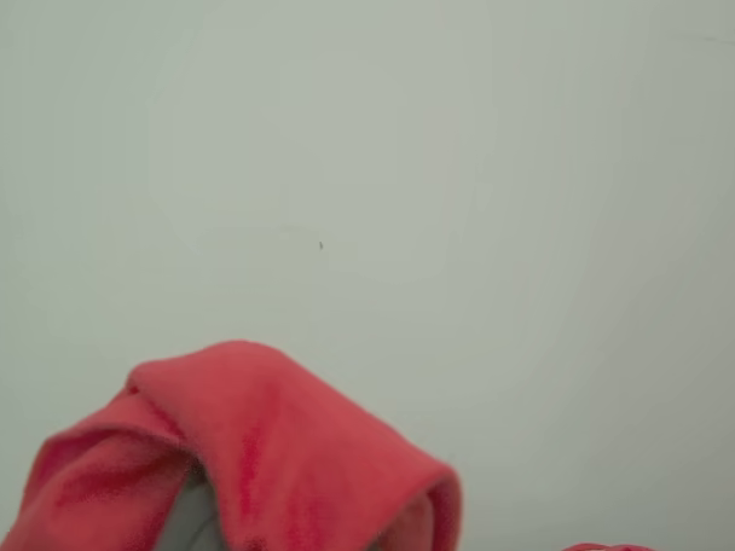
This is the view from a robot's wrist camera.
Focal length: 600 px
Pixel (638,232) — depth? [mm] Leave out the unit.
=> 723
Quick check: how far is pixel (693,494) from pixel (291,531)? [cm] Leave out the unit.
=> 86.1
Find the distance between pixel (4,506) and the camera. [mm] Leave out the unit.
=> 663
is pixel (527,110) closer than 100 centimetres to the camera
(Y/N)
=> Y
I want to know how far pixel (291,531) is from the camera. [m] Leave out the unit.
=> 0.066
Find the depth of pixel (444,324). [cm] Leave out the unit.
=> 70.9
